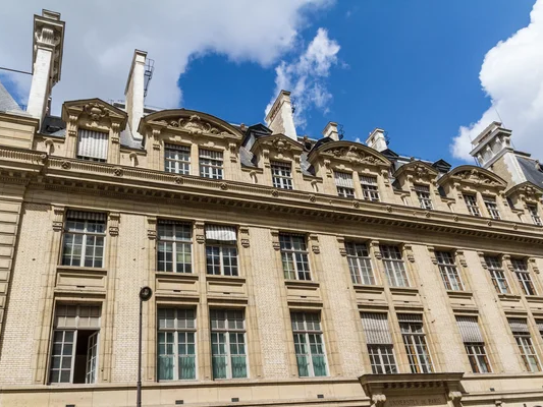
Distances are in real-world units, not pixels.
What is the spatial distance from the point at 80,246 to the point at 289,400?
8807 mm

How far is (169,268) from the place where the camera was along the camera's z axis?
17864 millimetres

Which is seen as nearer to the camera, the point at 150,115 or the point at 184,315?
the point at 184,315

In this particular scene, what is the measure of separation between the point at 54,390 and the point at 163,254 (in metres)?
5.72

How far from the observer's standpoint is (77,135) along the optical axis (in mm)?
19323

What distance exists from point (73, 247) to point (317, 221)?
9.86m

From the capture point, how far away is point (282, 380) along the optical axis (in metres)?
16.7

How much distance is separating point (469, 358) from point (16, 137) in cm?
1992

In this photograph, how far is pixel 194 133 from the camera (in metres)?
21.3

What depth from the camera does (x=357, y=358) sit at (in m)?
18.5

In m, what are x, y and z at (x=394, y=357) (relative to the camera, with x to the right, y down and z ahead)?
(4.91, 6.15, 19.53)

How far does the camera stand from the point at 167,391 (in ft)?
49.7

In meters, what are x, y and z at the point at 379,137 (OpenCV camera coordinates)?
(6.92, -4.21, 31.39)

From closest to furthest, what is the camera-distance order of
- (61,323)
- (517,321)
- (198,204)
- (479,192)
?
(61,323) < (198,204) < (517,321) < (479,192)

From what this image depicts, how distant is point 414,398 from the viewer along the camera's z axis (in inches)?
727

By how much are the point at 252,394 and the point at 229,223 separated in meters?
6.57

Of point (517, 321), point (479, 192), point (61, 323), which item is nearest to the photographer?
point (61, 323)

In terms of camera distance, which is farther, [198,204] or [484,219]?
[484,219]

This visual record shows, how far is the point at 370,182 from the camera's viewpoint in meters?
24.8

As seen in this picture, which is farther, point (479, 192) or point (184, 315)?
point (479, 192)

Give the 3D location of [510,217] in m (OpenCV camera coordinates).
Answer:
(13.62, 0.78, 27.79)

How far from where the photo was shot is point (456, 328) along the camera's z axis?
2125cm

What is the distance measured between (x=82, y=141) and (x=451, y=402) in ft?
57.8
